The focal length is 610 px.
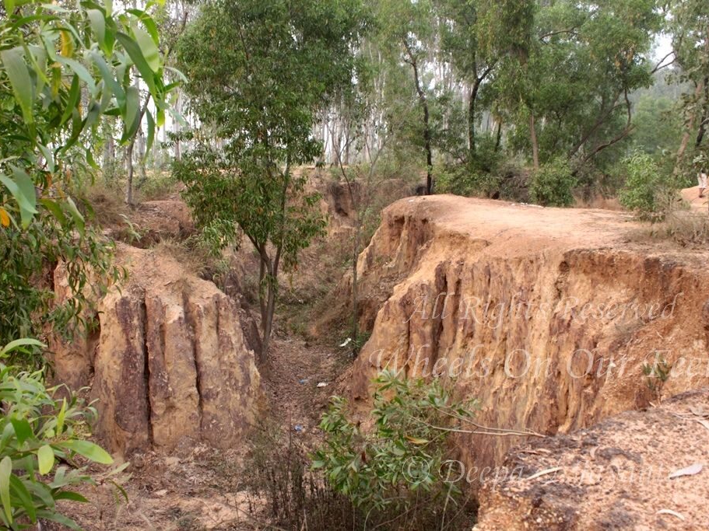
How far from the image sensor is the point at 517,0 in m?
15.8

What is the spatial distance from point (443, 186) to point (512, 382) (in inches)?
424

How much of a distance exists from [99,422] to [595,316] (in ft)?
21.4

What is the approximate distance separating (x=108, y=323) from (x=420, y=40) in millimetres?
12957

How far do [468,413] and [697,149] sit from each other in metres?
5.84

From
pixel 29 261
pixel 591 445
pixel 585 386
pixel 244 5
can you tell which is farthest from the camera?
pixel 244 5

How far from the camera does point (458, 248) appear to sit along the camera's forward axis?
10.3 meters

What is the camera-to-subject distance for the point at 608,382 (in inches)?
224

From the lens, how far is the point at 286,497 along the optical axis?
20.3 feet

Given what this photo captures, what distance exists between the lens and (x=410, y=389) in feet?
17.4

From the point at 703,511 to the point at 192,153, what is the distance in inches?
375

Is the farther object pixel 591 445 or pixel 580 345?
pixel 580 345

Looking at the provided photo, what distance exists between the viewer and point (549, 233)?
28.2 ft

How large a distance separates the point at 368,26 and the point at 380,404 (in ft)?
29.8

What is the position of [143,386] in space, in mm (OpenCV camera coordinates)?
(-2946, 1685, 8549)

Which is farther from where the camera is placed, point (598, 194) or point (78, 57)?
point (598, 194)

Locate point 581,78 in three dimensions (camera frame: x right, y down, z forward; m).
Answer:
(6.96, -5.74, 18.76)

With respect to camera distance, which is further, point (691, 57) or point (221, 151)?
point (691, 57)

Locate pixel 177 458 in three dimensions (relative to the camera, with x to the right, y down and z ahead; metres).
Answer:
(-2.44, 2.67, 8.47)

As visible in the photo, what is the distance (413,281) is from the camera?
10.6m

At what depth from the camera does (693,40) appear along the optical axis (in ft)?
44.1

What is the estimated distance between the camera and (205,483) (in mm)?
8012

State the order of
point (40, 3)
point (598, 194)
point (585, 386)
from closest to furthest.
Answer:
1. point (40, 3)
2. point (585, 386)
3. point (598, 194)
